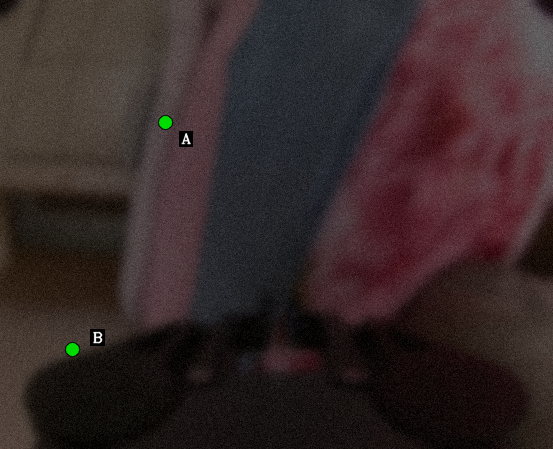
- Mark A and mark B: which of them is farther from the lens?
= mark B
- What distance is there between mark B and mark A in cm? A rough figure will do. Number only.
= 211
